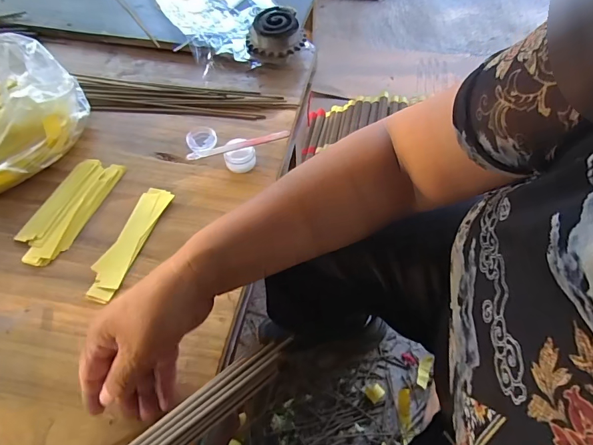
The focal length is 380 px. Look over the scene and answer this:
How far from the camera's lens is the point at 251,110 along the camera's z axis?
1.689ft

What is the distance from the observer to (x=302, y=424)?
0.687 metres

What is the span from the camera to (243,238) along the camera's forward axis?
283 millimetres

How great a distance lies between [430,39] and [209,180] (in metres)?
1.209

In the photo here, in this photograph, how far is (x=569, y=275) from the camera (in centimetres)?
17.2

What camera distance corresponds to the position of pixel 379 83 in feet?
3.873

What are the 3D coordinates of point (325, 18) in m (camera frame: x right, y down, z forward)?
(0.109, -0.768, 1.408)

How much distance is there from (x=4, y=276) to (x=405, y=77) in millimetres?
1144

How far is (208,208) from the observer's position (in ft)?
1.411

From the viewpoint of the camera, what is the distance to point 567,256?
0.173m

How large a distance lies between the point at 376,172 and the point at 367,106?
71.7 cm

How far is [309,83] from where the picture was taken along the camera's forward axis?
1.897 ft

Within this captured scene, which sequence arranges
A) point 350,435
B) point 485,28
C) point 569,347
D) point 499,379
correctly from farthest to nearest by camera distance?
point 485,28 > point 350,435 > point 499,379 > point 569,347

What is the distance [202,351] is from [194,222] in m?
0.140

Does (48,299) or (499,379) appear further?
(48,299)

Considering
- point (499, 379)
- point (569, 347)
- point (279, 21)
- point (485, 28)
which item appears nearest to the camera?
point (569, 347)

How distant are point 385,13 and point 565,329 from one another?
148.7 cm

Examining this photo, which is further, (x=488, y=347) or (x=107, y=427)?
(x=107, y=427)

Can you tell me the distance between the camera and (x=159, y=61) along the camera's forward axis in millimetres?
585

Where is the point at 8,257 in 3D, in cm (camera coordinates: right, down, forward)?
(-29.7, 3.5, 39.6)

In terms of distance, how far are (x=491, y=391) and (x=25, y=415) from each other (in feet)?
1.142

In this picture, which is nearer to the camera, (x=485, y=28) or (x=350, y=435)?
(x=350, y=435)

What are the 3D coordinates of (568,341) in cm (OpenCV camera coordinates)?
(12.7, 5.5, 18.2)
